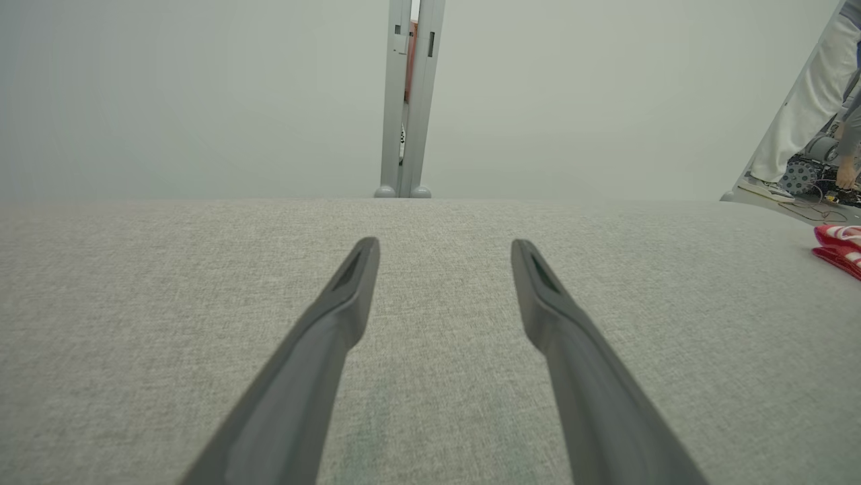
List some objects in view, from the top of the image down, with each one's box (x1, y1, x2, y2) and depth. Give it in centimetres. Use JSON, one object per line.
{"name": "grey metal post", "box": [375, 0, 412, 197], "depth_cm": 48.3}
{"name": "grey metal post", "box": [400, 0, 445, 198], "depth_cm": 50.3}

